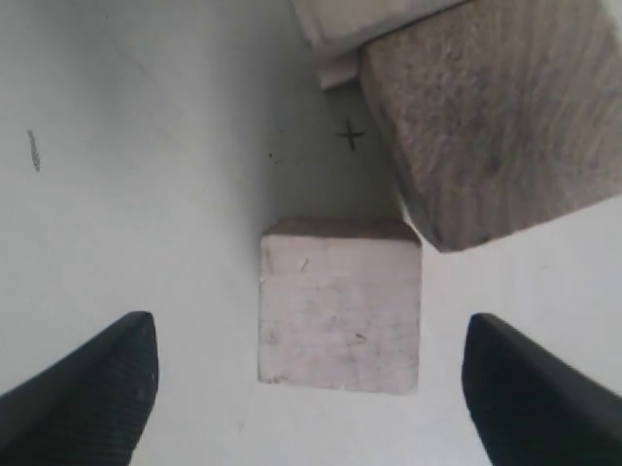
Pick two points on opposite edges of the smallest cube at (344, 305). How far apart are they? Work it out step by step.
Real span ≈ 4.0 cm
Edge pixels: (259, 302), (420, 308)
Apparent span = √((420 − 259)² + (308 − 302)²) = 161 px
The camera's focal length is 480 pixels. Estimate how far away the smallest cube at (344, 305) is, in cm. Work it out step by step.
Depth = focal length × real span / apparent span = 480 × 4.0 / 161 = 11.9 cm
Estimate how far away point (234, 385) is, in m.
0.166
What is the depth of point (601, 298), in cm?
15.1
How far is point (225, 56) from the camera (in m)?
0.155
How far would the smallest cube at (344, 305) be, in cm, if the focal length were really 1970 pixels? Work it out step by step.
Depth = focal length × real span / apparent span = 1970 × 4.0 / 161 = 48.9 cm
